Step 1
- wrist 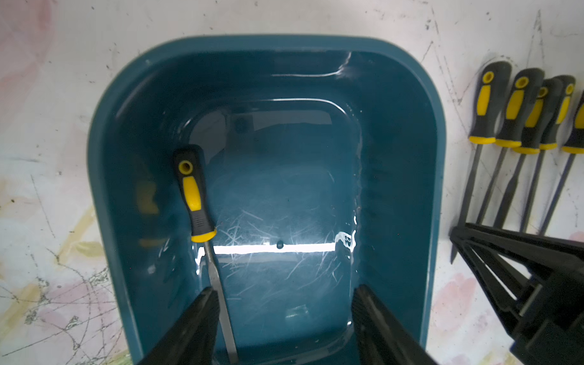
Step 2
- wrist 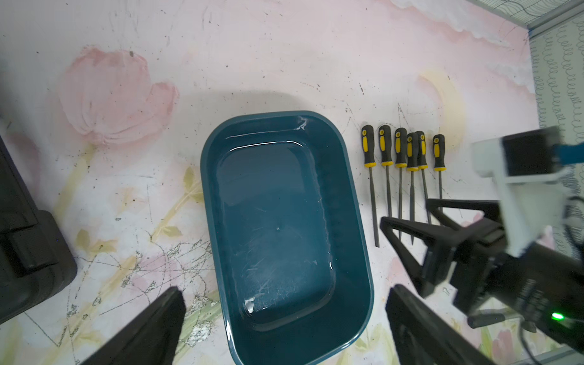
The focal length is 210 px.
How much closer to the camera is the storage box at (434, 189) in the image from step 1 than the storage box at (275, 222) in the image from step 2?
164 millimetres
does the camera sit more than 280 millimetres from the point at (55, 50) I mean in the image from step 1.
no
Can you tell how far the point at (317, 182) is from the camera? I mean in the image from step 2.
~311 millimetres
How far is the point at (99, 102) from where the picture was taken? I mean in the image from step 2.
~229 millimetres
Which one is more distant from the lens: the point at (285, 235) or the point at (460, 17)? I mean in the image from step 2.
the point at (460, 17)
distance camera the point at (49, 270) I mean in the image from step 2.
~172 millimetres
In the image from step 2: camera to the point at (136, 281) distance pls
~228 millimetres
